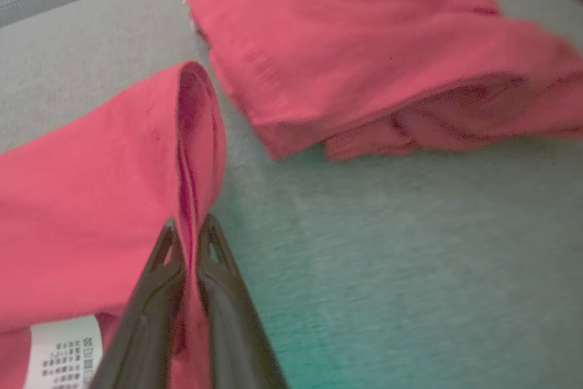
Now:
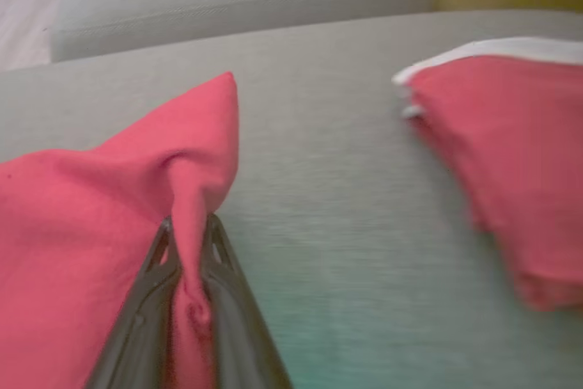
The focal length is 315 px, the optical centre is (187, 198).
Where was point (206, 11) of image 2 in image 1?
out of view
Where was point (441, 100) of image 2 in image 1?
[198, 4]
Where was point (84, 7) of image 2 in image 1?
out of view
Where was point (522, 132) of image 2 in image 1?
[240, 9]
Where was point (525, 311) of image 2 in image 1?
[283, 169]
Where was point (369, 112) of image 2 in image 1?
[175, 38]
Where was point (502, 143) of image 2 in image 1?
[224, 23]
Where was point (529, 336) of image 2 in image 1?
[285, 188]
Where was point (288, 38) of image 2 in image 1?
out of view
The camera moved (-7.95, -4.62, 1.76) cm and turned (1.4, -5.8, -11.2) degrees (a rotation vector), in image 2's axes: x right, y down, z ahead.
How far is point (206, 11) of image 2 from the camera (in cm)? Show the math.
Same point in image 1: out of view, so can't triangulate
Depth by eye ~ 40.2 cm
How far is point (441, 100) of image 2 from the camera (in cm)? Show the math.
Same point in image 1: (198, 4)
Lens distortion: too large to triangulate
Depth by eye ~ 14.7 cm
